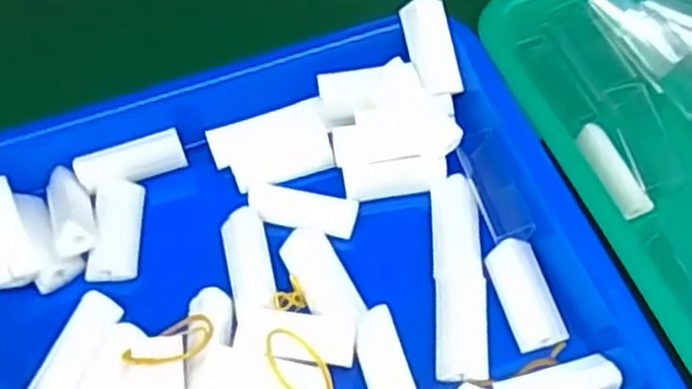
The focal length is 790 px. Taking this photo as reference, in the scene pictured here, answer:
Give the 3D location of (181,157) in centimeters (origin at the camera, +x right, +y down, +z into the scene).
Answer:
(-7.5, -1.7, 37.7)

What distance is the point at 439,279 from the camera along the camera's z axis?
333 millimetres

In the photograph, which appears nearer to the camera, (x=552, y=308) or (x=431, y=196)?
(x=552, y=308)

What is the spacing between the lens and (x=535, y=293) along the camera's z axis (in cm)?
32.4

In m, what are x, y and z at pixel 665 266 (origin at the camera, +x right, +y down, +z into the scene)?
(0.133, 0.030, 0.318)

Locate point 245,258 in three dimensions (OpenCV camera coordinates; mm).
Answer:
(-42, 27, 340)

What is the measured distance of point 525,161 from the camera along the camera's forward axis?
0.343m

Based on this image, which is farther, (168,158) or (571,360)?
(168,158)

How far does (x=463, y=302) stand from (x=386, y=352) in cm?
4.0

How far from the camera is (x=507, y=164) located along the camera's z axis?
34.8cm

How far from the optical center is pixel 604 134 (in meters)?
0.353

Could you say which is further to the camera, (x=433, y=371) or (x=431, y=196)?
(x=431, y=196)

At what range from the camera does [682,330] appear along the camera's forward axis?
0.957 ft

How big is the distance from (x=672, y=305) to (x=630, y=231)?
0.036m

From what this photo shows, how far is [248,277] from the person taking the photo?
1.103ft

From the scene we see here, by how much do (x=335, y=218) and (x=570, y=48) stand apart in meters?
0.148

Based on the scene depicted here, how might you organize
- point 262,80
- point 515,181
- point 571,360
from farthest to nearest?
1. point 262,80
2. point 515,181
3. point 571,360

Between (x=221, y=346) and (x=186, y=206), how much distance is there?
8.8 centimetres

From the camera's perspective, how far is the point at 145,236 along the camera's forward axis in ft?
1.172

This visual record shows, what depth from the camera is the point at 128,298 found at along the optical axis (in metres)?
0.341

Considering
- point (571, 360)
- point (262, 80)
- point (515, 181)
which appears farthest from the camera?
point (262, 80)

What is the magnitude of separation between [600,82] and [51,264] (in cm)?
25.9

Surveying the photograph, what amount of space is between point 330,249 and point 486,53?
0.391 feet
